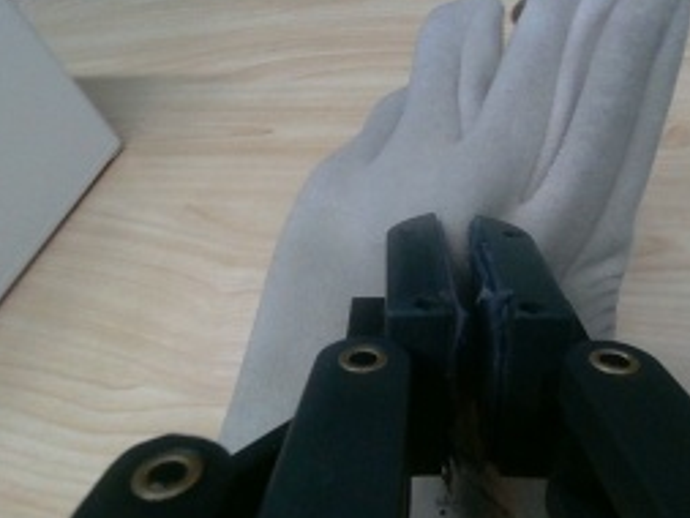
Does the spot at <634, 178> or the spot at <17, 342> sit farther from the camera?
spot at <17, 342>
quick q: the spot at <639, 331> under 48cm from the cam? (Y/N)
Y.
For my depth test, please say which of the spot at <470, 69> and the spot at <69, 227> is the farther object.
spot at <69, 227>
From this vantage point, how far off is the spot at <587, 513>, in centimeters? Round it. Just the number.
7
